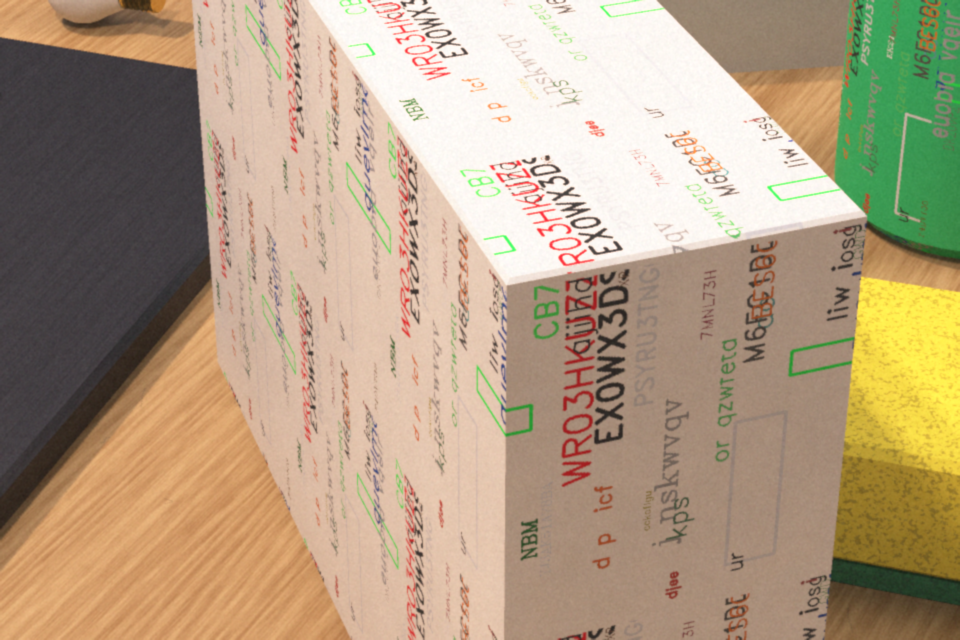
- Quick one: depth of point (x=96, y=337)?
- 0.595 meters
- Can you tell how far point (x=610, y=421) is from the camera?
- 0.385 meters
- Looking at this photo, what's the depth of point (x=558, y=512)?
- 0.391 meters
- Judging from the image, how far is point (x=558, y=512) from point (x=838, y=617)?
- 0.152 meters
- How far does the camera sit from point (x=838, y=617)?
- 0.524 meters
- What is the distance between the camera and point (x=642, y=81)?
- 0.418 meters
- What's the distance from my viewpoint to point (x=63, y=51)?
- 0.728 meters
